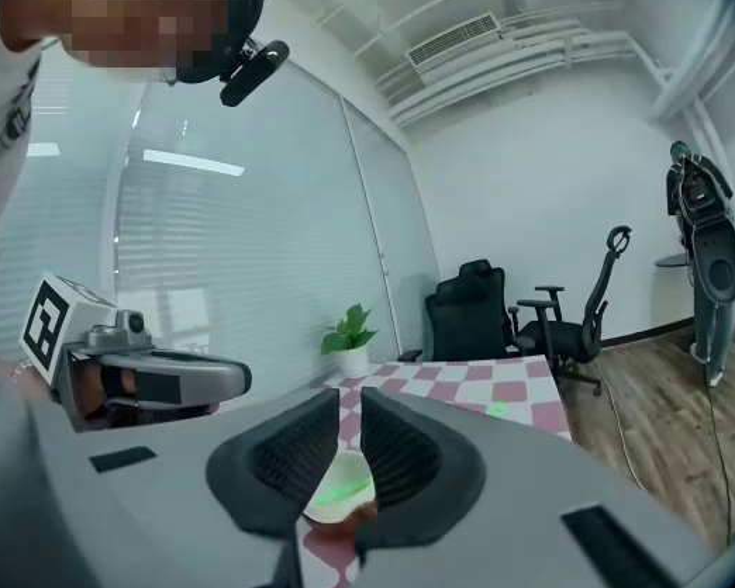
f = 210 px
> does the camera sit more than 55 centimetres from the spot at pixel (371, 214)
True or false?
True
> Compare the spot at pixel (330, 180) with the spot at pixel (287, 173): which one is closer to the camera? Use a full sentence.
In this photo, of the spot at pixel (330, 180) and the spot at pixel (287, 173), the one closer to the camera is the spot at pixel (287, 173).
> Let me know the depth of the spot at pixel (531, 131). Use a full sentence.
In camera coordinates, the spot at pixel (531, 131) has a depth of 146.4 centimetres.
> Is it the case that the spot at pixel (294, 106) is closer to the camera than the spot at pixel (213, 374)? True or false?
False
> What's the depth to the spot at pixel (380, 367)? Use a full sentence.
The estimated depth of the spot at pixel (380, 367) from the camera is 67.2 centimetres.
